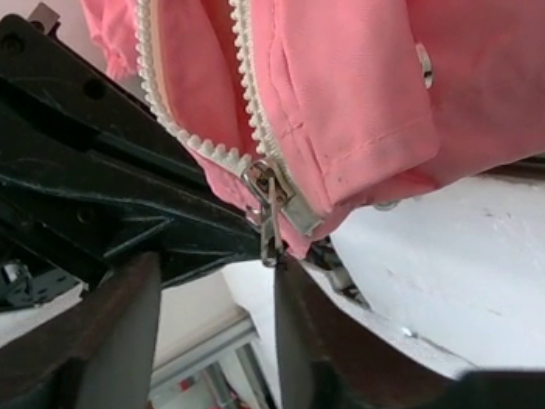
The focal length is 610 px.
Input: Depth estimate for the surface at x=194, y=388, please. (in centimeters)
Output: 135.7 centimeters.
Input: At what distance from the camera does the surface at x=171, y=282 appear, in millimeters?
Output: 218 millimeters.
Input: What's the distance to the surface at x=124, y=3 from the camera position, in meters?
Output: 0.674 meters.
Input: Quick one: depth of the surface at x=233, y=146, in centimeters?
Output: 15.7 centimeters.
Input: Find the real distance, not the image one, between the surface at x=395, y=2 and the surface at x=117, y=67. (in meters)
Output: 0.638 meters.
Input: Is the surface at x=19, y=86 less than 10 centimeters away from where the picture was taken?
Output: No.
